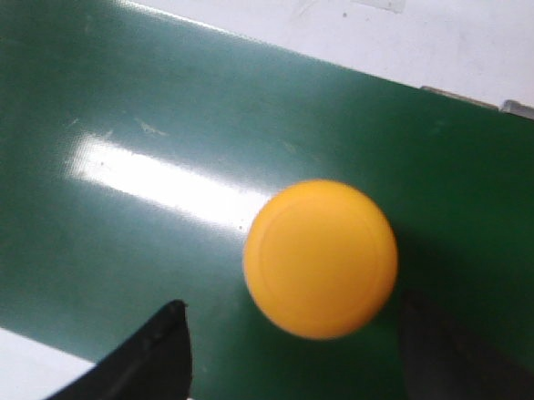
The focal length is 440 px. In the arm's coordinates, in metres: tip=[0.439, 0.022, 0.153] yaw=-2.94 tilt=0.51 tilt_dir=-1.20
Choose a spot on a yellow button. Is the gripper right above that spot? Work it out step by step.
Yellow button: at (322, 257)
Spot straight below the gripper: (297, 330)
Offset right in the picture ≈ 0.007 m
Offset up in the picture ≈ 0.018 m
Picture right, in the arm's axes = (cos(yaw), sin(yaw)) = (cos(-2.94), sin(-2.94)) = (-0.980, -0.200)
Picture up, in the arm's axes = (-sin(yaw), cos(yaw)) = (0.200, -0.980)
Move = offset right × picture right + offset up × picture up = 0.007 × (-0.980, -0.200) + 0.018 × (0.200, -0.980) = (-0.003, -0.019) m
Goal = tip + move = (0.439, 0.022) + (-0.003, -0.019) = (0.436, 0.003) m
Length of the move = √((-0.003)² + (-0.019)²) = 0.019 m
Lined up (within 0.02 m)? 0.019 < 0.02, so yes
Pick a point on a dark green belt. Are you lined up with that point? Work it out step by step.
Dark green belt: at (138, 109)
Spot straight below the gripper: (297, 330)
Offset right in the picture ≈ -0.069 m
Offset up in the picture ≈ 0.085 m
Picture right, in the arm's axes = (cos(yaw), sin(yaw)) = (cos(-2.94), sin(-2.94)) = (-0.980, -0.200)
Picture up, in the arm's axes = (-sin(yaw), cos(yaw)) = (0.200, -0.980)
Move = offset right × picture right + offset up × picture up = -0.069 × (-0.980, -0.200) + 0.085 × (0.200, -0.980) = (0.085, -0.069) m
Goal = tip + move = (0.439, 0.022) + (0.085, -0.069) = (0.524, -0.047) m
Length of the move = √(0.085² + (-0.069)²) = 0.109 m
Lined up (within 0.02 m)? 0.109 ≥ 0.02, so no
